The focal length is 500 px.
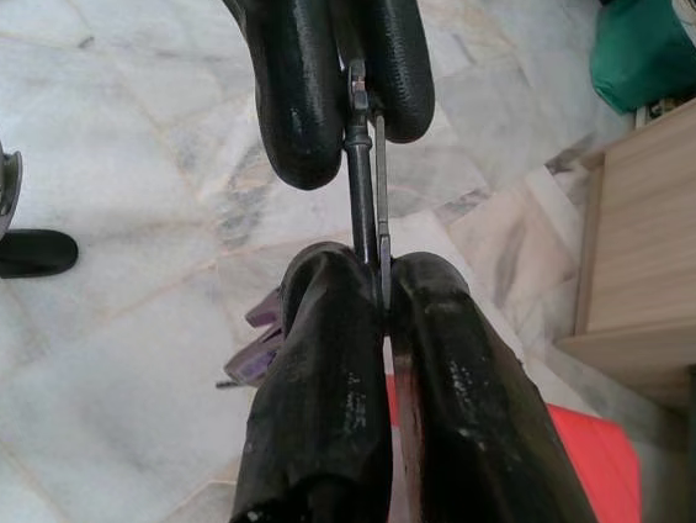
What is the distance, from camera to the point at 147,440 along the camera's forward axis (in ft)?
2.418

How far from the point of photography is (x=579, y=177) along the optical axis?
1.331 m

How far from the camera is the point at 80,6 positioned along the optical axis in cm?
85.6

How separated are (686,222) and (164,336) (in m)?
0.995

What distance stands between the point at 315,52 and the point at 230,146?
0.853 metres

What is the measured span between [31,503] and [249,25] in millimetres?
780

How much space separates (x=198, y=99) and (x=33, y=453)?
2.001 feet

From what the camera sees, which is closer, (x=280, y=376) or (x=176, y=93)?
(x=280, y=376)

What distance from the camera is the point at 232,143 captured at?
0.910 metres

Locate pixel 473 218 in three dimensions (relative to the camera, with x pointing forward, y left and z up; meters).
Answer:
(1.124, -0.285, 0.096)

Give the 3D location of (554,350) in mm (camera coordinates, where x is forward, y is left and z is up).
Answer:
(1136, -478, -207)

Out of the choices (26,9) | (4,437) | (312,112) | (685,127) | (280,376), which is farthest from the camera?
(685,127)

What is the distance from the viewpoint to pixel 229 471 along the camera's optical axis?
774 mm

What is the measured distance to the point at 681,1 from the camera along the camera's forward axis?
4.518 feet

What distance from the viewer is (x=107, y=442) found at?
2.351 ft

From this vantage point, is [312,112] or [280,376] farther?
[312,112]

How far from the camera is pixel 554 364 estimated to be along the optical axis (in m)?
1.127

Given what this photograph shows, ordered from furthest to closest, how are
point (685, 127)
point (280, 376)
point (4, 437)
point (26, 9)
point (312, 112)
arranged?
1. point (685, 127)
2. point (26, 9)
3. point (4, 437)
4. point (312, 112)
5. point (280, 376)

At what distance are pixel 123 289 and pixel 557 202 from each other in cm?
102.9

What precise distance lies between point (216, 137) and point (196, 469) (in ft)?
1.812

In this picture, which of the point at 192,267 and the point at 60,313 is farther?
the point at 192,267

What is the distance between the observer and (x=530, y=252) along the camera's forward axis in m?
1.178

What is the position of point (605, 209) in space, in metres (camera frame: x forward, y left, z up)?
(1.186, -0.625, 0.127)
